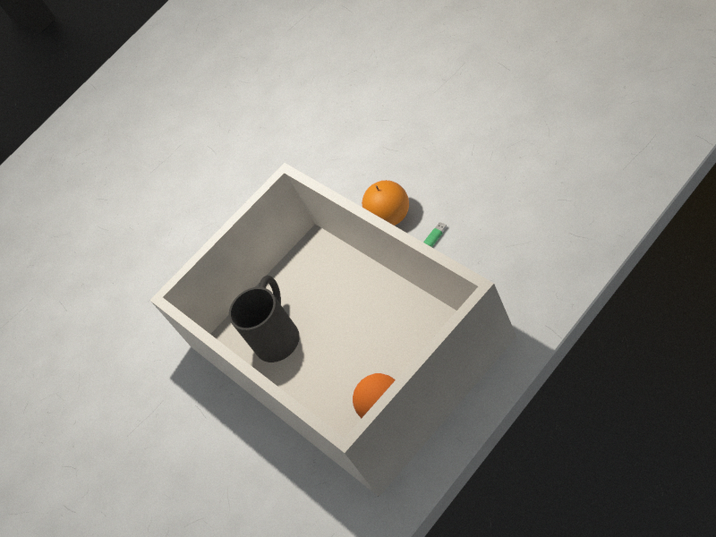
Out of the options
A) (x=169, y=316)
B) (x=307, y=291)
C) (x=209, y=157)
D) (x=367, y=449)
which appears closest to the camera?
(x=367, y=449)

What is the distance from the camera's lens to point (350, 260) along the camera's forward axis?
1.52 m

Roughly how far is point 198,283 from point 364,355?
0.24 metres

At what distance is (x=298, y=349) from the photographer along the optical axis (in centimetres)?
146.0

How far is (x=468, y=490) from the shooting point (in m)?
2.26

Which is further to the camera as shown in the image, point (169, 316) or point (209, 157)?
point (209, 157)

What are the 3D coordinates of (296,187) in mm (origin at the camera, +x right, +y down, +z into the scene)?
(-83, -110, 1500)

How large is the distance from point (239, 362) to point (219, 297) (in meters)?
0.20

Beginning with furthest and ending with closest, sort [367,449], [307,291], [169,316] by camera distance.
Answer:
1. [307,291]
2. [169,316]
3. [367,449]

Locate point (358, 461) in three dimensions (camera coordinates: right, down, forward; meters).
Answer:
(0.001, 0.216, 1.236)

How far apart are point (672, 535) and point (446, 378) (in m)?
0.99

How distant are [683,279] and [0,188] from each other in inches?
55.44

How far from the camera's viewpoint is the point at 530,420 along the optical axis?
230.4cm

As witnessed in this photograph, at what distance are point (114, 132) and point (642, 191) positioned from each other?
89.7 cm

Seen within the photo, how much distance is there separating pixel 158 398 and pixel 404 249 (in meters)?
0.40

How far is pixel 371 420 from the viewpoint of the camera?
1.22 metres

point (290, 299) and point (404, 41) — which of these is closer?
point (290, 299)

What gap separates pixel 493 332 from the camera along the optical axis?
4.326 ft

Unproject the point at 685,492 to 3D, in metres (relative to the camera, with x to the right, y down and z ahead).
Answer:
(0.625, 0.428, 2.107)

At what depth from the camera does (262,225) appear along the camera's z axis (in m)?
1.50

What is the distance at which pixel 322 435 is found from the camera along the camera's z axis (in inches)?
48.47

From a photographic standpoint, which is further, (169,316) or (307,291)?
(307,291)

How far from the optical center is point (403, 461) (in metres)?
1.30
